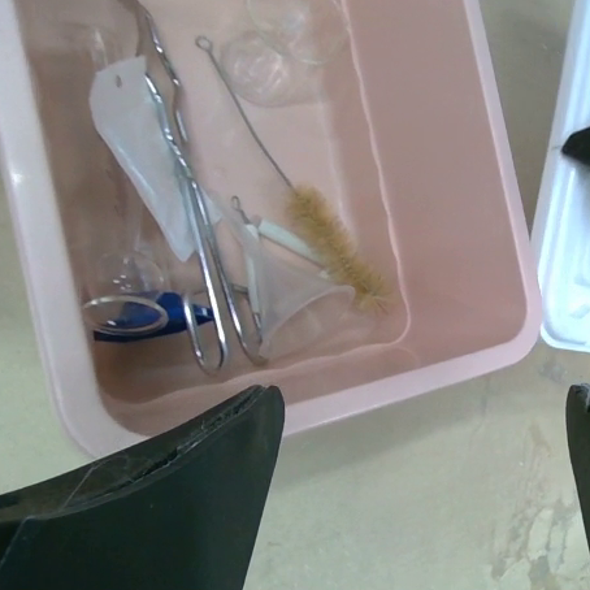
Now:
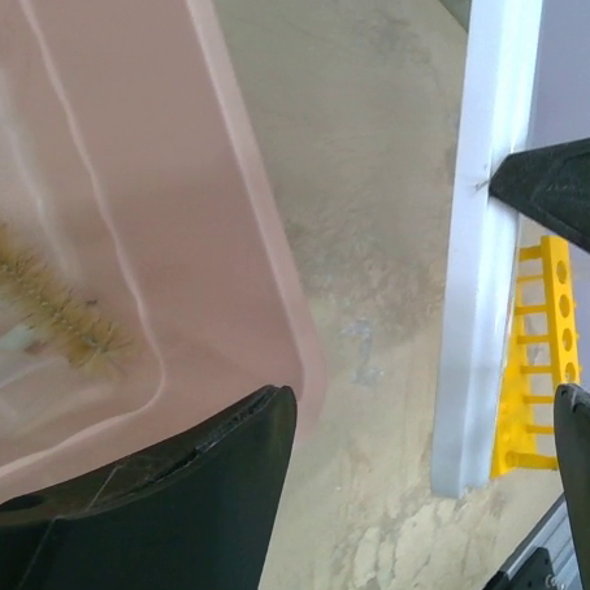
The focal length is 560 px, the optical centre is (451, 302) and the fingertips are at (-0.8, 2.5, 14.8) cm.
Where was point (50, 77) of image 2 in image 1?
[360, 105]
